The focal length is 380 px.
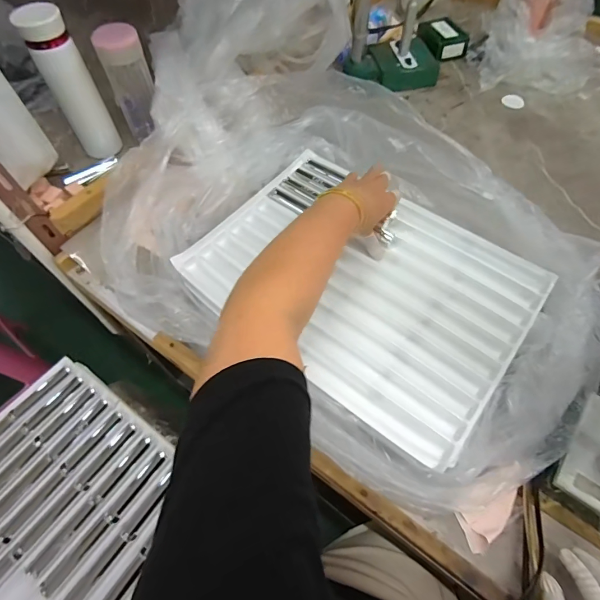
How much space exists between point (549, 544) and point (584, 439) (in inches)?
4.63

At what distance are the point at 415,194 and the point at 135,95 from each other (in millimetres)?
491

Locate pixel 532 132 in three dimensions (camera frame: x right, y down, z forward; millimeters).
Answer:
(462, -333, 748)

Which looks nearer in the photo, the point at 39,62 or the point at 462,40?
the point at 39,62

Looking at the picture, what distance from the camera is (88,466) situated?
0.491 m

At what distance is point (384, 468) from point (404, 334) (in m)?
0.157

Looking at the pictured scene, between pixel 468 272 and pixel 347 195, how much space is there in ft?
0.700

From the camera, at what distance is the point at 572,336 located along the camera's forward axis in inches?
16.54

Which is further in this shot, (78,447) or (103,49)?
(103,49)

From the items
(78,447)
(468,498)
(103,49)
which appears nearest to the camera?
(468,498)

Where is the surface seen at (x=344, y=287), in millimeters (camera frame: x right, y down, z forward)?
(59, -16, 503)

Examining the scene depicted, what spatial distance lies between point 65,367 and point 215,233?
0.981ft

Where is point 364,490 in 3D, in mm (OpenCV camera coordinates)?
(71, 209, 415)

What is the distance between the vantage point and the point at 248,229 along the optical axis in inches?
22.29

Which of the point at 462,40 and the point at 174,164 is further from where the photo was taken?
the point at 462,40

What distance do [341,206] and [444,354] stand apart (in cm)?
21.7

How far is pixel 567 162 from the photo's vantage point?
0.721m

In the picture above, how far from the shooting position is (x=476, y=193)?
512 mm

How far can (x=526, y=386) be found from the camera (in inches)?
16.43

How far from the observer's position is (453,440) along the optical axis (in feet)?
1.329

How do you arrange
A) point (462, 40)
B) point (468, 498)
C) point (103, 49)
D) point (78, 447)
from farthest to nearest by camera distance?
point (462, 40) > point (103, 49) > point (78, 447) > point (468, 498)

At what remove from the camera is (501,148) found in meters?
0.690

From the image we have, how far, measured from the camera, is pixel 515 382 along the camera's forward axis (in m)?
0.425
